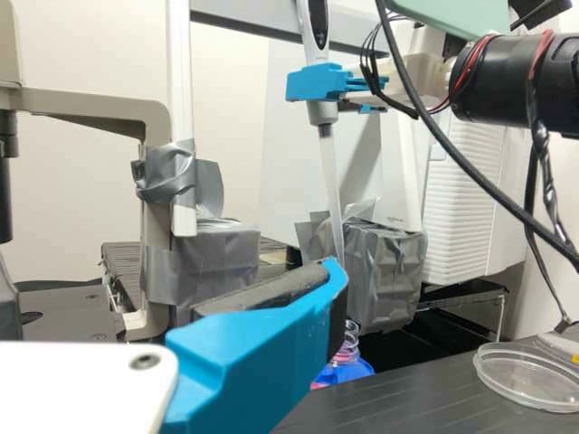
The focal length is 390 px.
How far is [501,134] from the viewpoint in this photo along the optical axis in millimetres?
560

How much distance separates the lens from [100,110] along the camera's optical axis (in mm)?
344

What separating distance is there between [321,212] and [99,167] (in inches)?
27.54

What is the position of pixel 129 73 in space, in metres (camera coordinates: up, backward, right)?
(0.371, -1.027, -0.411)

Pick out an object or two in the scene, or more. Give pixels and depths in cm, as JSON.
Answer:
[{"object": "tabletop", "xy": [425, 402], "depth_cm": 32.7}, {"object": "dish", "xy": [533, 376], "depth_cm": 38.4}, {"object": "taped post", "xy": [182, 226], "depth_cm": 35.8}, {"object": "upright pipette", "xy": [317, 36], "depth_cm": 42.6}, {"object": "blue bottle", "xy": [355, 366], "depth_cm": 37.5}]

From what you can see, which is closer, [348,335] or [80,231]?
[348,335]

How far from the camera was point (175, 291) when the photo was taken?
384 millimetres

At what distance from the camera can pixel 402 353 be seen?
0.800m

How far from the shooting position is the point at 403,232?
0.478 meters

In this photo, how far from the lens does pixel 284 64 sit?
2.345 ft

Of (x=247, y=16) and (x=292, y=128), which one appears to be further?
(x=292, y=128)

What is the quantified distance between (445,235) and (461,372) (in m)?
0.181

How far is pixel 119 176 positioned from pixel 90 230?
15.8 centimetres

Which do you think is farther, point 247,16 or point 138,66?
point 138,66

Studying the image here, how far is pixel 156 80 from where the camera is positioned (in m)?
1.054

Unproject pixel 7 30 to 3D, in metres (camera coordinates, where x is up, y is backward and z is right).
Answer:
(0.142, -0.300, -0.213)

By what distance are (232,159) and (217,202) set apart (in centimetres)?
83.0

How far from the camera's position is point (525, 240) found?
718 mm
